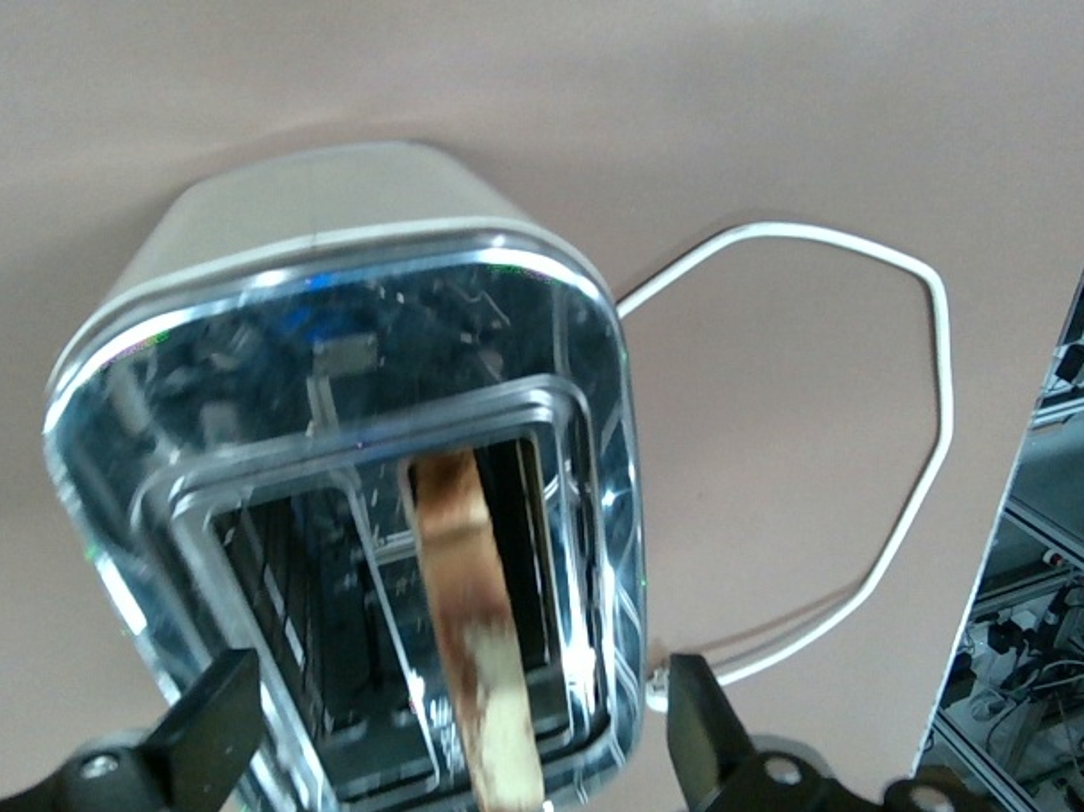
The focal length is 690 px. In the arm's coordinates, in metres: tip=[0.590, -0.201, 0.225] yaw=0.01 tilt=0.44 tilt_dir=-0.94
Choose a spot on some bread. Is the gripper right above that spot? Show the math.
Bread: at (468, 630)
Where the gripper would land: (449, 592)
Error right in the picture ≈ 0.005 m
Error up in the picture ≈ -0.013 m
Picture right, in the arm's axes = (cos(yaw), sin(yaw)) = (cos(0.01), sin(0.01)) = (1.000, 0.010)
Picture up, in the arm's axes = (-sin(yaw), cos(yaw)) = (-0.010, 1.000)
Move = error right × picture right + error up × picture up = 0.005 × (1.000, 0.010) + (-0.013) × (-0.010, 1.000) = (0.005, -0.013) m
Goal = tip + move = (0.590, -0.201) + (0.005, -0.013) = (0.595, -0.214) m
Length of the move = √(0.005² + (-0.013)²) = 0.014 m
Lined up (within 0.02 m)? 0.014 < 0.02, so yes
